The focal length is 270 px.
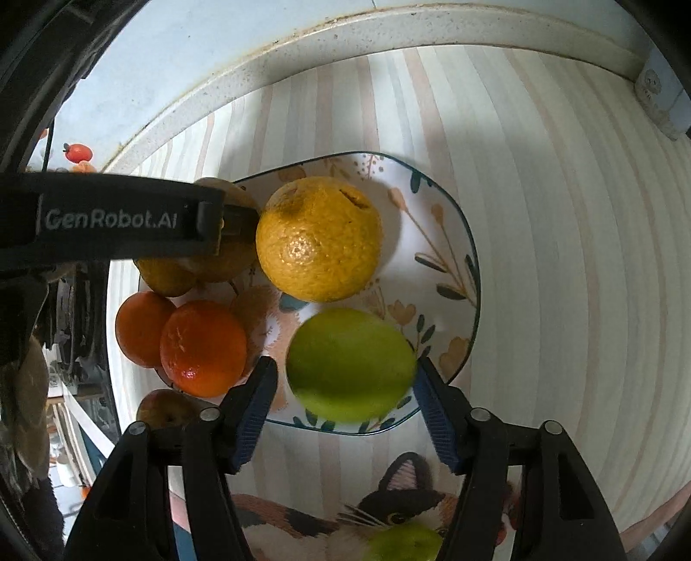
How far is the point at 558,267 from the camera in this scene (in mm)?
121

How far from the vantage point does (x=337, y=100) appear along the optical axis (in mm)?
178

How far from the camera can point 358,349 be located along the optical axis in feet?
0.311

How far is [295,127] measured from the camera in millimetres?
189

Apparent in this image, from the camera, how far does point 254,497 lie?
178 mm

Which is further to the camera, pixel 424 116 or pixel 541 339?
pixel 424 116

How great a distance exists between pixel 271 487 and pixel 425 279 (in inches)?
7.90

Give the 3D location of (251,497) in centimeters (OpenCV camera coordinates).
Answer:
(-8.4, 18.6, 18.0)

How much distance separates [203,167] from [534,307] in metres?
0.305

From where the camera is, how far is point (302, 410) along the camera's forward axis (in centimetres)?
14.4

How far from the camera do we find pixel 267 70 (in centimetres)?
18.6

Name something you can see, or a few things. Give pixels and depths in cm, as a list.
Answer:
- large yellow citrus [320, 237]: 9.9 cm
- plate [432, 259]: 13.4 cm
- green fruit [350, 363]: 9.4 cm
- brown pear-like fruit [166, 408]: 16.8 cm

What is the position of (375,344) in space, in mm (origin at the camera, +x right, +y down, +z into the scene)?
(11, 19, 96)

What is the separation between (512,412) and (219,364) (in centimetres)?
17.6

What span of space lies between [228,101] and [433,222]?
264mm

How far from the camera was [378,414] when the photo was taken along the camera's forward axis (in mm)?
102

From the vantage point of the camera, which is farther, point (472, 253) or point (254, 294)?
point (254, 294)

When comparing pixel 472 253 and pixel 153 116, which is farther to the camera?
pixel 153 116
